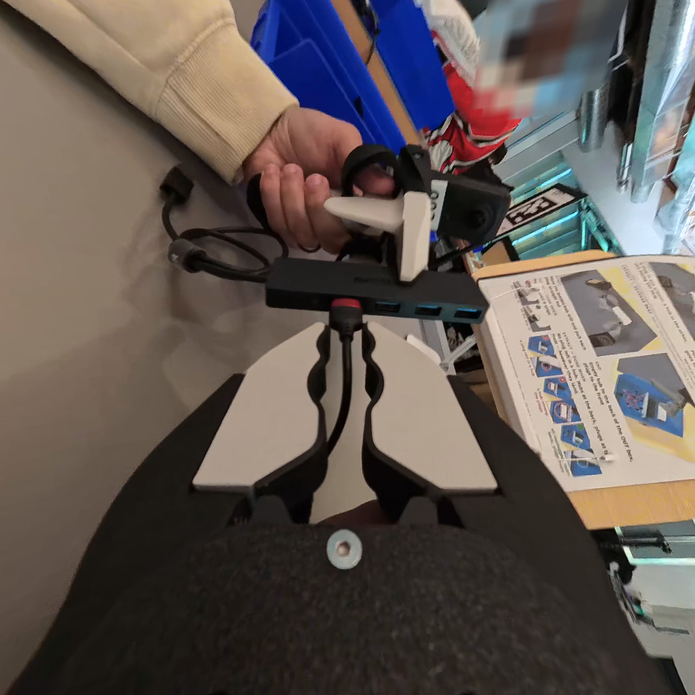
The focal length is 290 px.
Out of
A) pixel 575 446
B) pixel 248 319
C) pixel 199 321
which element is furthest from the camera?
pixel 575 446

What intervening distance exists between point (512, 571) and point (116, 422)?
0.538 feet

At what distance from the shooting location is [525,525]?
5.6 cm

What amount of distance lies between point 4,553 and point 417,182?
0.24m

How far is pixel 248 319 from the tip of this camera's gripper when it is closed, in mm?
113

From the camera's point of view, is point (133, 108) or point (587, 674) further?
point (133, 108)

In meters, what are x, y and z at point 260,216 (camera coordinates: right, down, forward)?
(-0.066, -0.100, 0.222)

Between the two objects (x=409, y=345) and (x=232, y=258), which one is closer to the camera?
(x=409, y=345)

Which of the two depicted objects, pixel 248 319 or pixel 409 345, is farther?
pixel 248 319

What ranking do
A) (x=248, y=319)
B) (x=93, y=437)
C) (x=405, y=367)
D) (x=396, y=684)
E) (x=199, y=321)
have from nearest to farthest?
1. (x=396, y=684)
2. (x=405, y=367)
3. (x=93, y=437)
4. (x=199, y=321)
5. (x=248, y=319)

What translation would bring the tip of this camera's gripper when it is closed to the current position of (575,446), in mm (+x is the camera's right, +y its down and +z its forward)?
(263, 123, 192)

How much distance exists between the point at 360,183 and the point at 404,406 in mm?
155

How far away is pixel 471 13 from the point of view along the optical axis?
2.69 m

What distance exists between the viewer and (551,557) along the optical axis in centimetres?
5.2

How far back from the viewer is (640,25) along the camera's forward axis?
3.30 metres

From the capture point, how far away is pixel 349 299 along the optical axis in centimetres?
13.3

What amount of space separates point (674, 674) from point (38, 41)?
5.70m

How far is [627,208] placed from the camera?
14.391 ft

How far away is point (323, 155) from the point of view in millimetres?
207

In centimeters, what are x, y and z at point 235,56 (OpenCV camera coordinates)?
(-7.3, -19.0, 19.0)

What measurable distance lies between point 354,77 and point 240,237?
1.217ft

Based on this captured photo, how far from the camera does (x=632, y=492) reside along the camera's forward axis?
0.31 metres

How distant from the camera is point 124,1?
0.516 feet

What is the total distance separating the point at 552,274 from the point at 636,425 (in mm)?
214

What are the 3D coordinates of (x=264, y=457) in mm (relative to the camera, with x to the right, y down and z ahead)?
(-20, 26, 68)

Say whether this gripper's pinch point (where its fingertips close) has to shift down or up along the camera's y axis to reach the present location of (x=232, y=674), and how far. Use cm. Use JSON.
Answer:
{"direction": "down", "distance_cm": 5.1}

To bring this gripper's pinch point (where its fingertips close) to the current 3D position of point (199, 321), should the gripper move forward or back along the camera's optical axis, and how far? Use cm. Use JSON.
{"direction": "forward", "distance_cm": 4.7}
